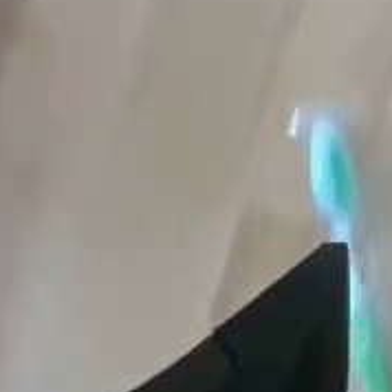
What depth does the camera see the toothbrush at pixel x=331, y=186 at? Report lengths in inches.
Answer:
9.8 in
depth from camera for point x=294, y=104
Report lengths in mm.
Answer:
246 mm
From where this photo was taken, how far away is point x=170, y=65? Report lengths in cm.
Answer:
24.2 cm
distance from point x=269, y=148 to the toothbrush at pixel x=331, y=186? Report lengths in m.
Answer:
0.026 m
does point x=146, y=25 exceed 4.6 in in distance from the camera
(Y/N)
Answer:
Y
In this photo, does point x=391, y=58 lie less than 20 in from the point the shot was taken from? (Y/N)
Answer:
Y
